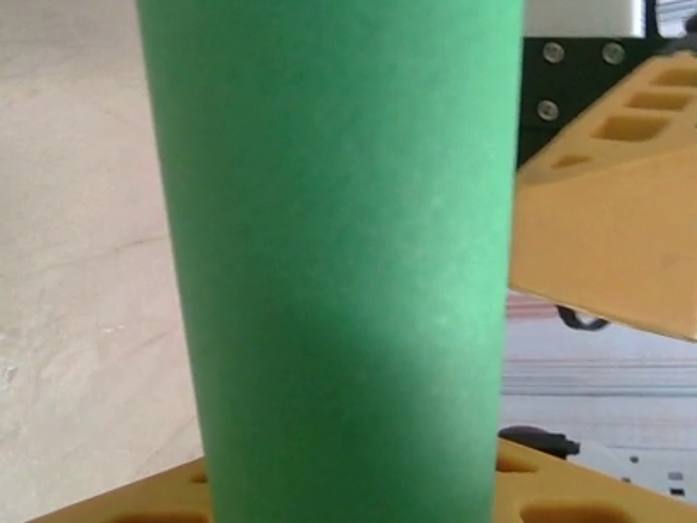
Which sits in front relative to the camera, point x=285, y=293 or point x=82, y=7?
Point x=285, y=293.
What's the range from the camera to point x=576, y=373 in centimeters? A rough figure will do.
78 cm.
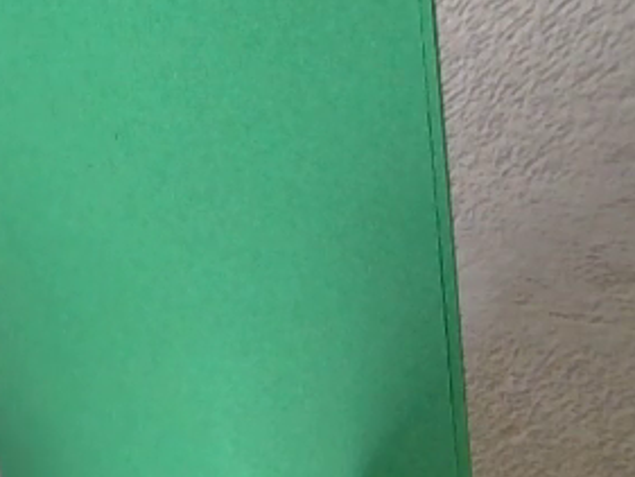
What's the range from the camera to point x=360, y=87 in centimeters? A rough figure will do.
8 cm.
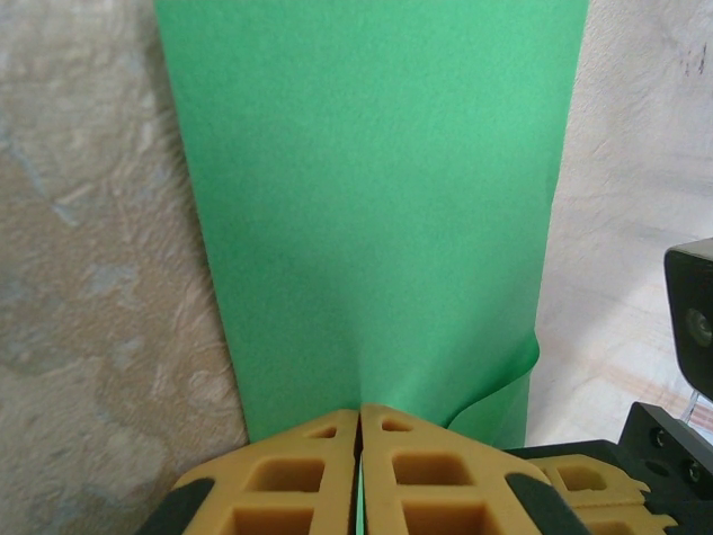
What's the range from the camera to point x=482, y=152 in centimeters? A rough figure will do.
9 cm.
